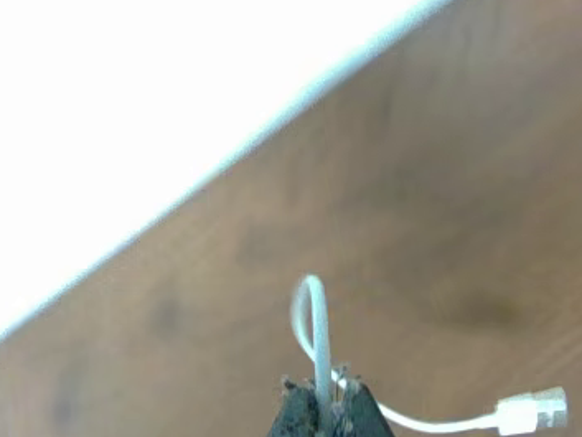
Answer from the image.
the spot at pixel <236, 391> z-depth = 0.329 m
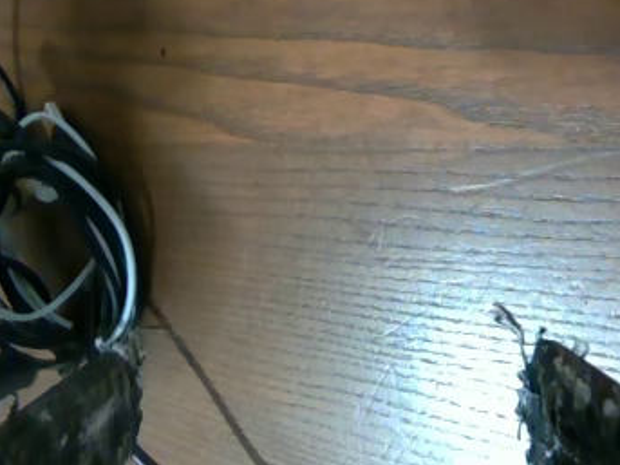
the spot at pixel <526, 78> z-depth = 0.153 m
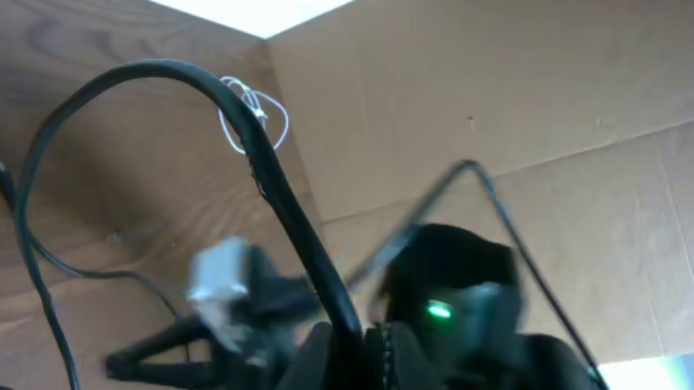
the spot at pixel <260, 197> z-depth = 0.805 m
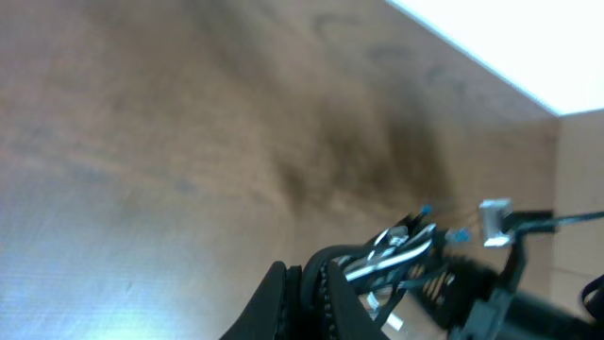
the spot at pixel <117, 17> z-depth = 0.292 m
